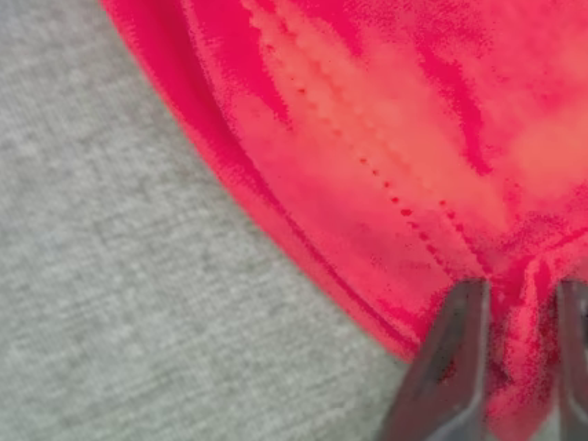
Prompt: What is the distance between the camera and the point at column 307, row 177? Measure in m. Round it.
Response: It's about 0.10m away.

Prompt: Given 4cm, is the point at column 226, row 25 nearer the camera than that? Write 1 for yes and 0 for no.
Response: 0

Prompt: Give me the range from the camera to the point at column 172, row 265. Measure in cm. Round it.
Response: 10cm from the camera.

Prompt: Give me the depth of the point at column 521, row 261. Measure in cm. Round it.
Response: I'd estimate 9cm.

